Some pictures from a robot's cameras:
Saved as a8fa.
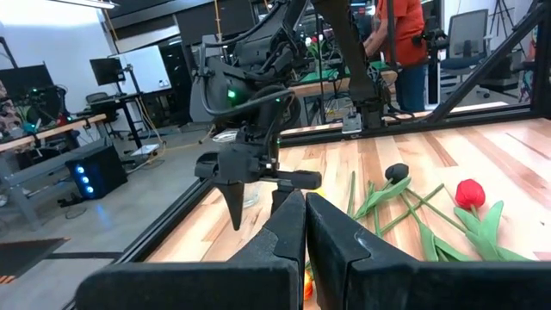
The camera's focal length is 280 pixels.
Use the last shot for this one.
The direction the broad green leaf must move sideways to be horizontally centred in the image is left.
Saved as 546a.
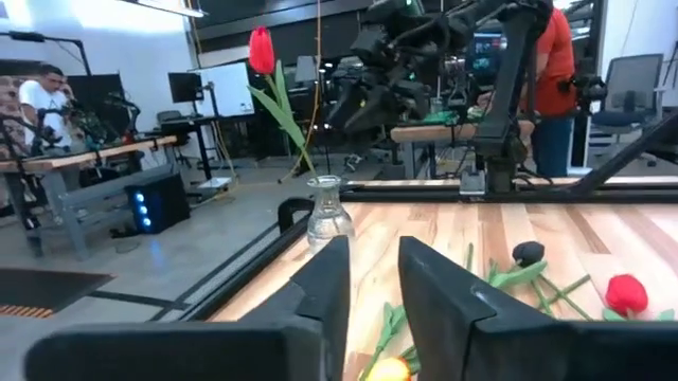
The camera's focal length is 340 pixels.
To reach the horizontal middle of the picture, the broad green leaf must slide left.
